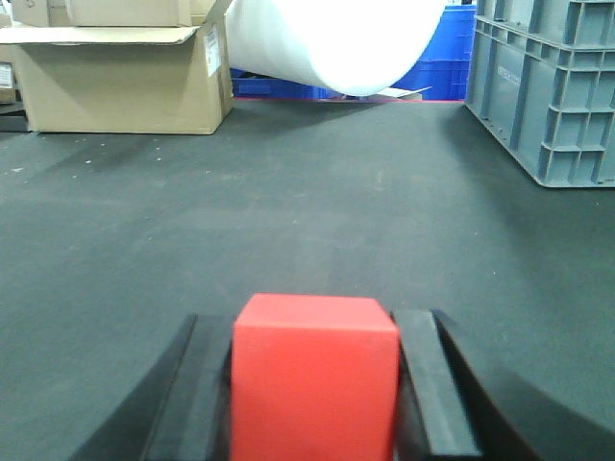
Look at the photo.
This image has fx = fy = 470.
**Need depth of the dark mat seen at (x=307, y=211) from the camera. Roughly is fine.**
77cm

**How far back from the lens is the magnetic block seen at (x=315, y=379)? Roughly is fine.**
9cm

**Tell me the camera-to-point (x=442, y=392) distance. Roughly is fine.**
8cm

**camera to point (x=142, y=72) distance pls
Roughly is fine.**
108cm

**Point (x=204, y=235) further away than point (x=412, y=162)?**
no

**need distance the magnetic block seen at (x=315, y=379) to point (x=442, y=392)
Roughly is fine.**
2cm

